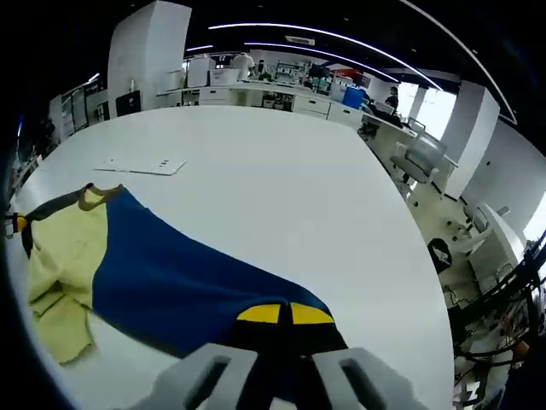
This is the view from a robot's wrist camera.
The 3D distance between the spot at pixel column 316, row 209 and the spot at pixel column 351, row 217 comes to 2 inches.
The 3D distance between the spot at pixel column 270, row 267 and the spot at pixel column 381, row 84 comes to 270 inches.
The 3D distance between the spot at pixel column 326, row 121 and the spot at pixel column 134, row 172 comes to 29 inches.
